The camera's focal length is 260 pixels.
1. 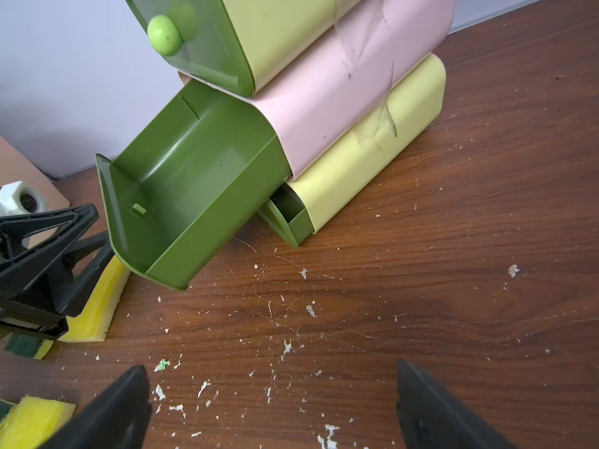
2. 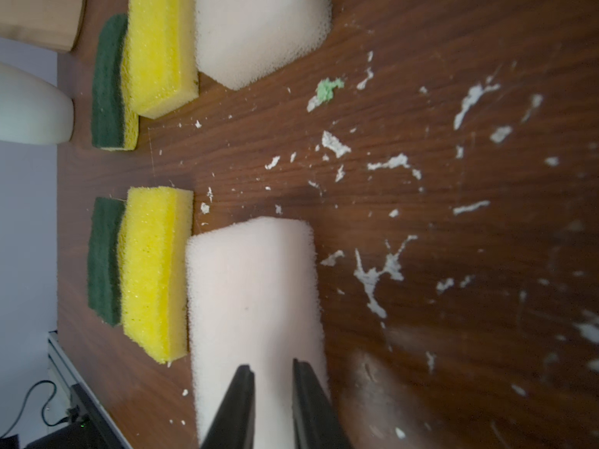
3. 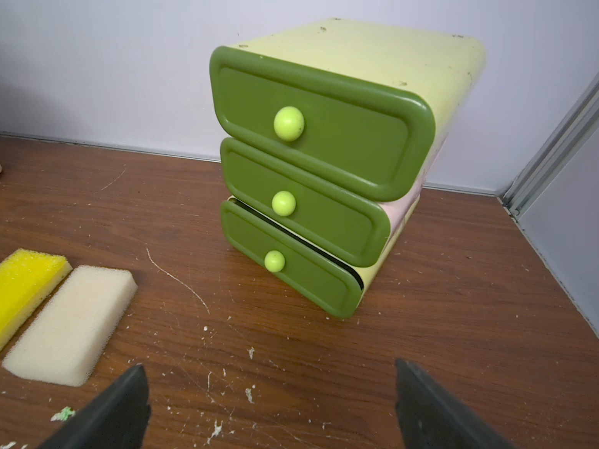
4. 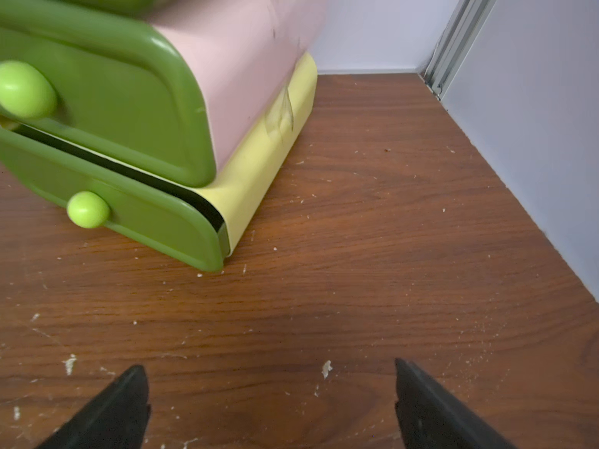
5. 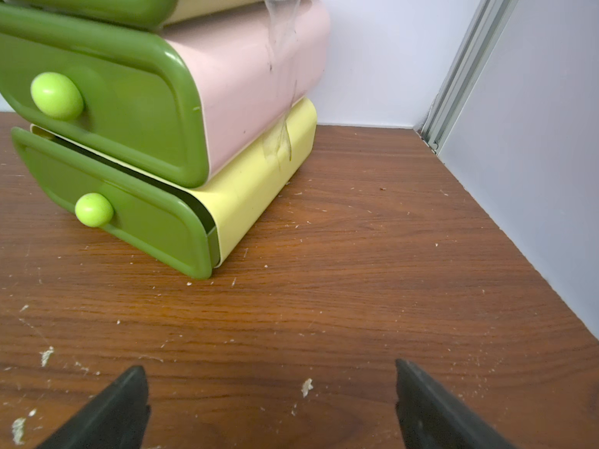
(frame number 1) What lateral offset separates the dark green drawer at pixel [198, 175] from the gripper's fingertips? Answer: The side-to-side move that centers the gripper on the dark green drawer at pixel [198, 175] is 74 mm left.
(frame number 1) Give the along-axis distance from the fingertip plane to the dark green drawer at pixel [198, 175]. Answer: The gripper's remaining advance to be level with the dark green drawer at pixel [198, 175] is 227 mm.
